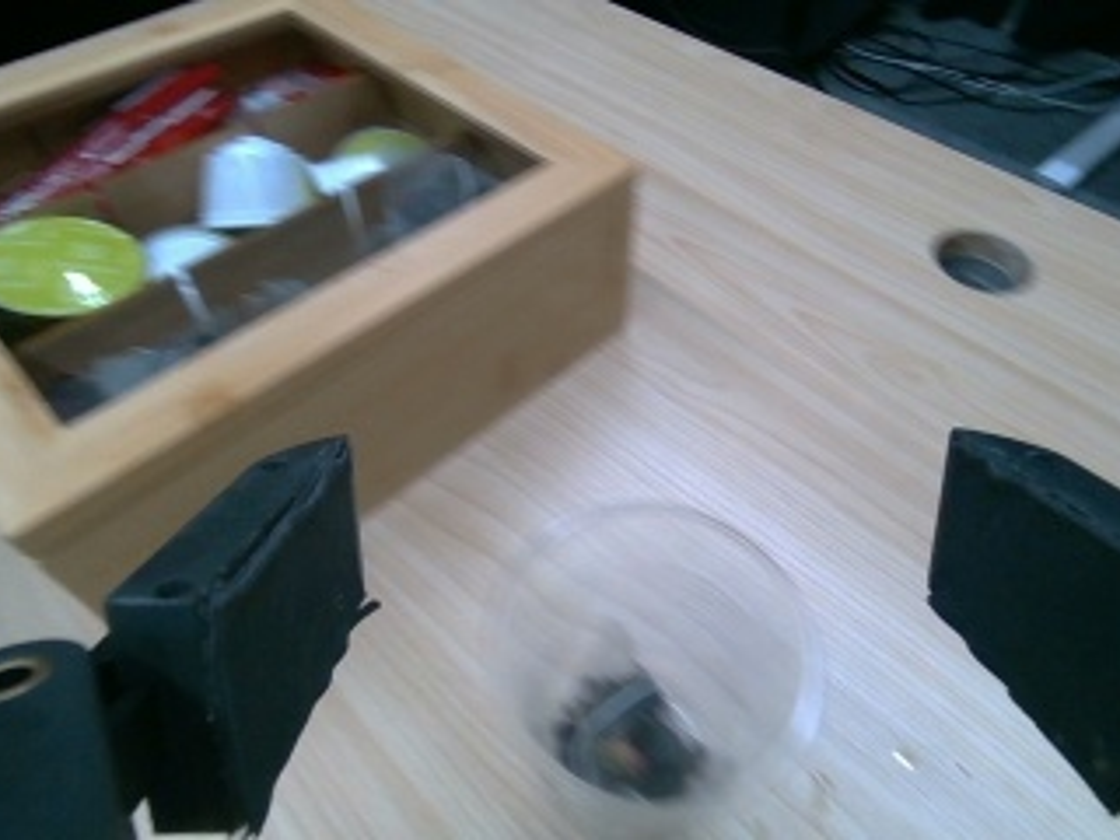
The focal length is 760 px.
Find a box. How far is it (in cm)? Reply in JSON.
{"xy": [428, 323], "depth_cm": 25.1}
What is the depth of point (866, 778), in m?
0.235
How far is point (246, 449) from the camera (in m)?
0.223
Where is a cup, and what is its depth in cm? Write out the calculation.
Position in the image: (257, 183)
Edge pixels: (201, 183), (309, 183)
Size in pixels = 309 − 201 = 108 px
Actual size ≈ 4.2 cm
Distance from the camera = focal length × actual size ÷ size in pixels = 760 × 4.2 ÷ 108 = 29.6 cm
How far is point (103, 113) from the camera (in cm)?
34.0
